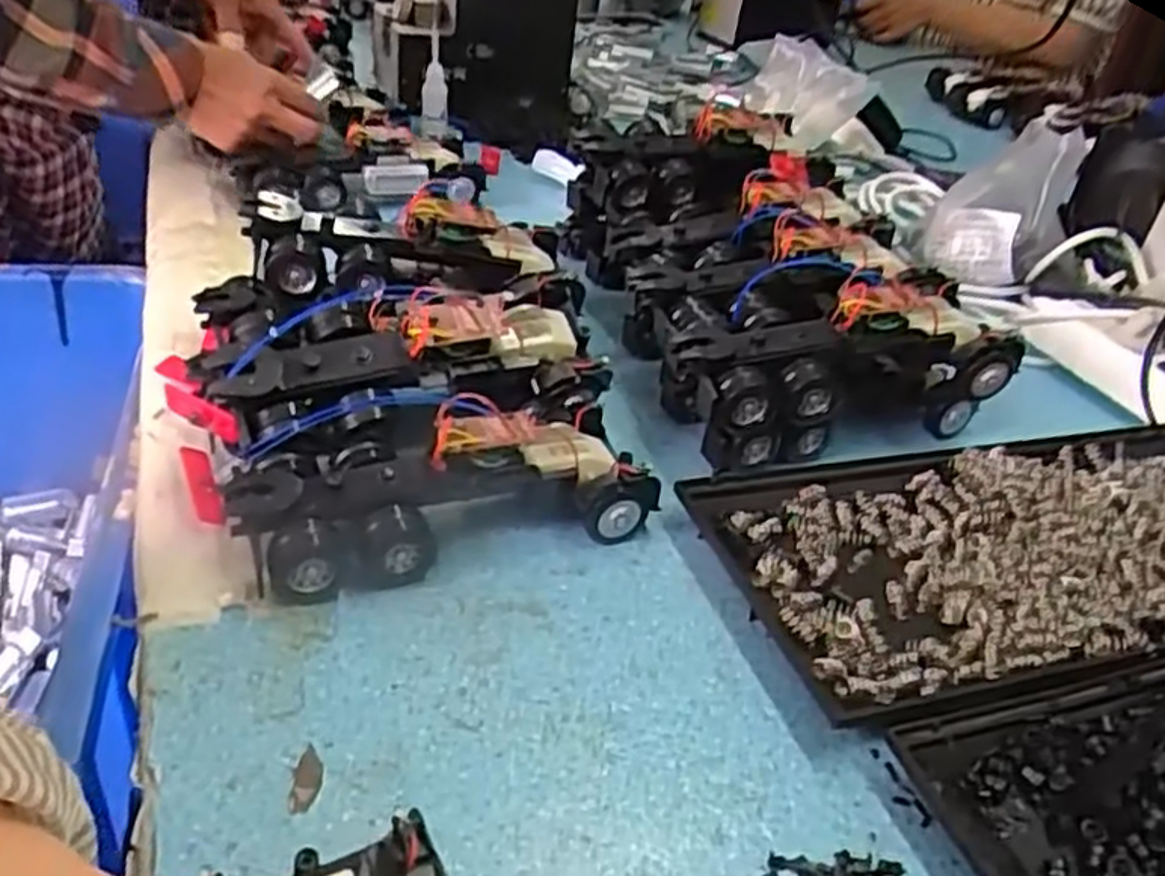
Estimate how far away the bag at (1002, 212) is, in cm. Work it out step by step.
Endpoints: (931, 266), (1080, 129)
True size ≈ 15.7 cm
Size in the image = √((1080 − 931)² + (266 − 129)²) = 202 px
Focal length ≈ 970 px
Depth = focal length × true size / size in the image = 970 × 15.7 / 202 = 75.4 cm
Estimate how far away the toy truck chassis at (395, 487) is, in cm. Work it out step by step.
Endpoints: (234, 532), (631, 454)
True size ≈ 18.8 cm
Size in the image = √((631 − 234)² + (532 − 454)²) = 405 px
Depth = focal length × true size / size in the image = 970 × 18.8 / 405 = 45.0 cm
